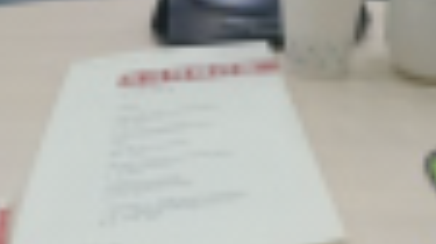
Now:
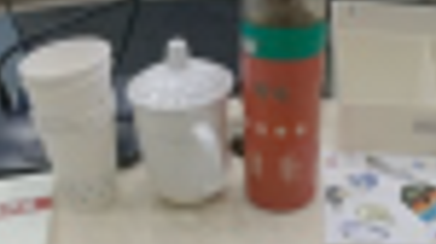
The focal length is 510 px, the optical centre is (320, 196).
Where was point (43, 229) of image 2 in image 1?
[280, 88]
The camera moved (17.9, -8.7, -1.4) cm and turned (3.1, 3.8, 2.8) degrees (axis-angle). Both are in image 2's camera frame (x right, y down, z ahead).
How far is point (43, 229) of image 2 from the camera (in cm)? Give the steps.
Same point in image 1: (280, 88)
Lens distortion: too large to triangulate
Depth: about 38.9 cm
